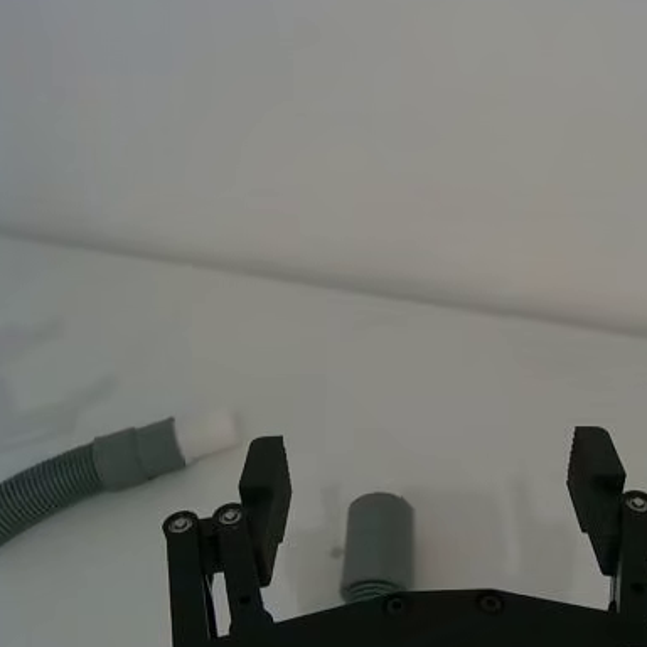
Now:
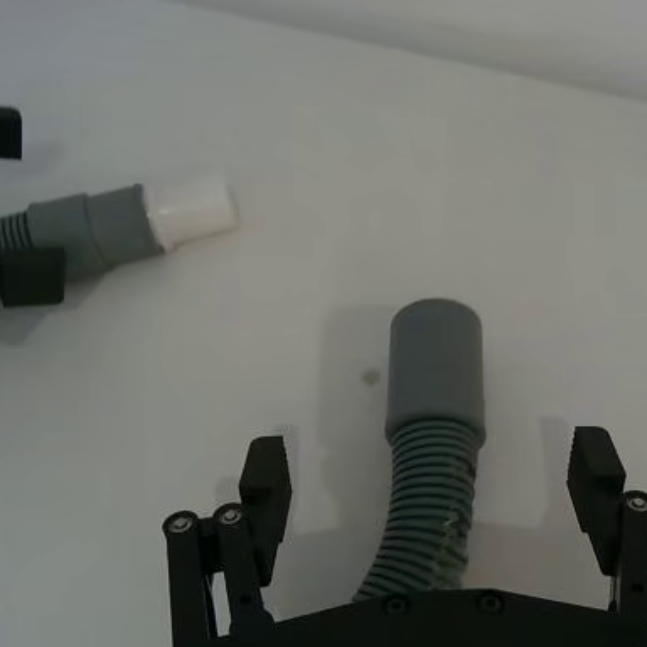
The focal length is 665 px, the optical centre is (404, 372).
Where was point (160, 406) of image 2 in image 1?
hidden
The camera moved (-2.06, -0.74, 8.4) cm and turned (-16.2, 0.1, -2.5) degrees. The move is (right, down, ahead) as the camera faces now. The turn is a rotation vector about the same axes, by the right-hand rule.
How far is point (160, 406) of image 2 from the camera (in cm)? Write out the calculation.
In image 1: hidden, so can't triangulate
Depth by eye ≈ 20.3 cm
